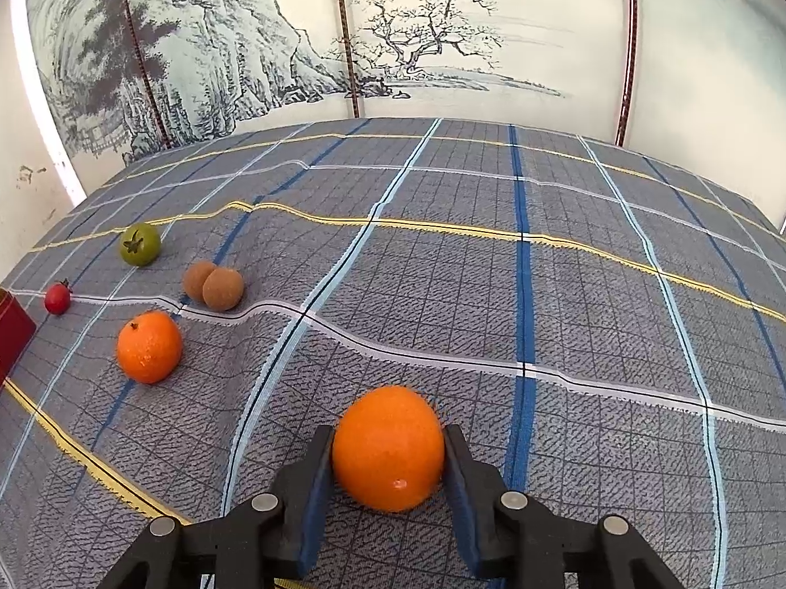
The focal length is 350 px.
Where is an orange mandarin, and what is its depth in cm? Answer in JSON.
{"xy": [389, 448], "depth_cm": 9.7}
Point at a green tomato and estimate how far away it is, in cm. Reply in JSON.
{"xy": [138, 243], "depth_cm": 22.1}
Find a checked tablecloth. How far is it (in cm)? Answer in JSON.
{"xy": [559, 313], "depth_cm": 16.6}
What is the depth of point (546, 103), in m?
0.441
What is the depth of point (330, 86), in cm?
52.4
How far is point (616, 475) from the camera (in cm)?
10.8
